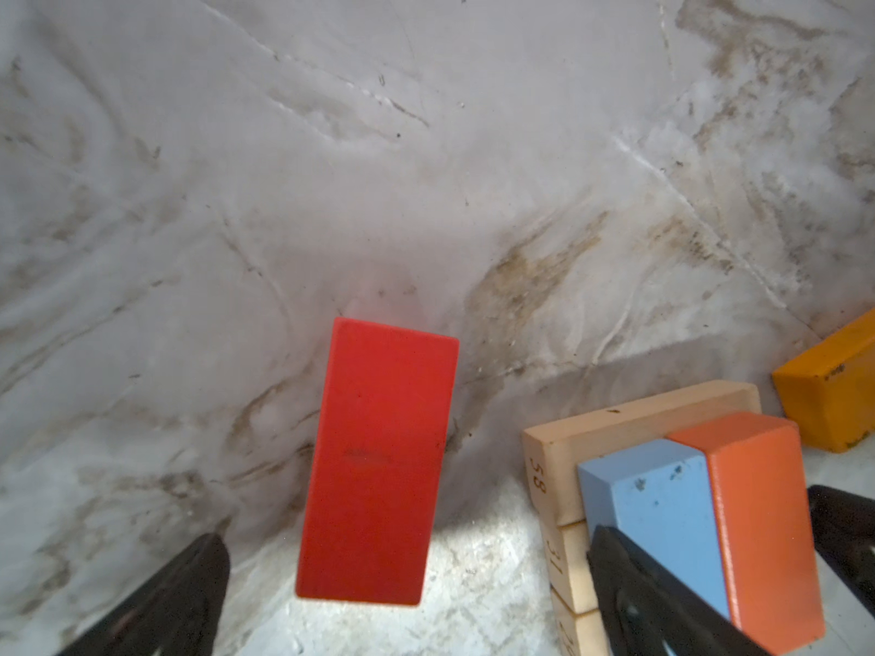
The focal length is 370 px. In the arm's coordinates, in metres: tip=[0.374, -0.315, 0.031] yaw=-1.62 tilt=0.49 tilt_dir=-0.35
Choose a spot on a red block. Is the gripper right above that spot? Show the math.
Red block: at (375, 454)
Going straight down, the gripper lands at: (411, 558)
Error right in the image ≈ -0.009 m
Error up in the image ≈ 0.026 m
Image right, in the arm's axes = (cos(yaw), sin(yaw)) = (cos(-1.62), sin(-1.62)) = (-0.049, -0.999)
Image up, in the arm's axes = (-sin(yaw), cos(yaw)) = (0.999, -0.049)
Move = error right · image right + error up · image up = -0.009 · (-0.049, -0.999) + 0.026 · (0.999, -0.049) = (0.026, 0.008) m
Goal = tip + move = (0.374, -0.315) + (0.026, 0.008) = (0.400, -0.307) m
Distance to move = √(0.026² + 0.008²) = 0.027 m
Lined up (within 0.02 m)? 0.027 ≥ 0.02, so no
